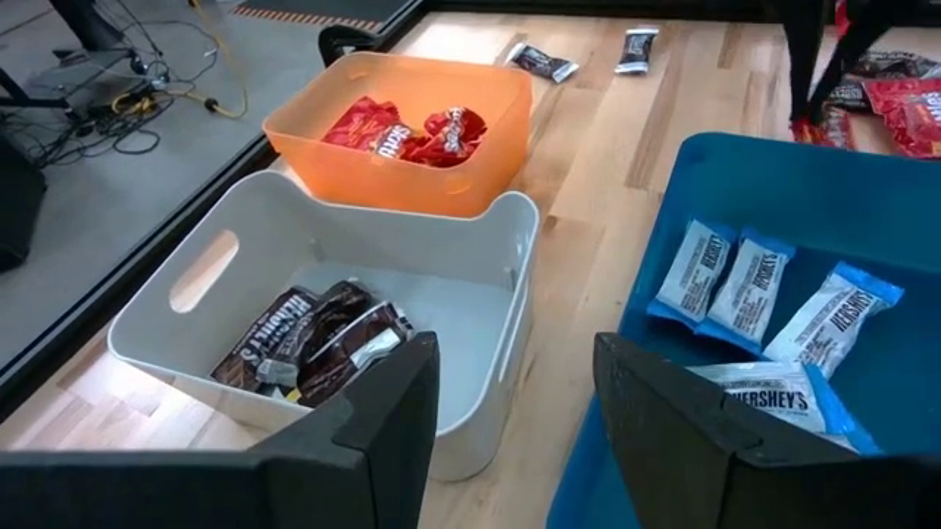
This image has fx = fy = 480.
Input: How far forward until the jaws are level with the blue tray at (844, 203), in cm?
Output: Roughly 16.9 cm.
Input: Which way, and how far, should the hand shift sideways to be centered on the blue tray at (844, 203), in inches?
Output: 7.9 in right or so.
